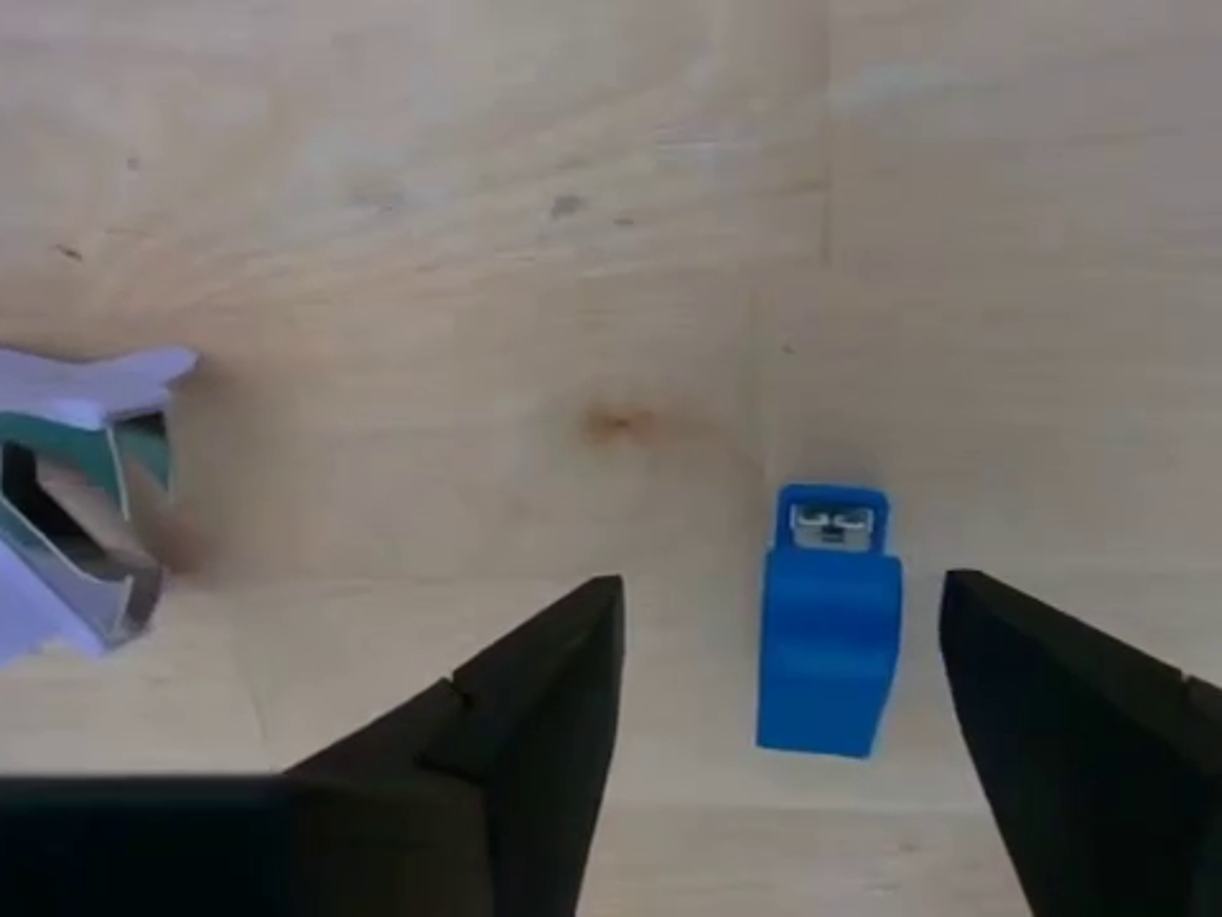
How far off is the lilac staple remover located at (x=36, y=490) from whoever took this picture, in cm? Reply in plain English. Measured from the camera, the lilac staple remover located at (x=36, y=490) is 12.6 cm away.
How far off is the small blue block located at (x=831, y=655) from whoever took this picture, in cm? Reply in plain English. Measured from the camera, the small blue block located at (x=831, y=655) is 10.4 cm away.
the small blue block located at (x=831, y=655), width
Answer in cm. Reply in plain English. Edge to edge, the small blue block located at (x=831, y=655) spans 1.7 cm.
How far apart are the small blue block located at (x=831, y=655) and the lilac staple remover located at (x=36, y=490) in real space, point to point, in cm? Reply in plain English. Going straight from the small blue block located at (x=831, y=655) to the lilac staple remover located at (x=36, y=490) covers 12.3 cm.
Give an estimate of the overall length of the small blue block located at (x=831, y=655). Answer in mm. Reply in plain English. The overall length of the small blue block located at (x=831, y=655) works out to 37 mm.
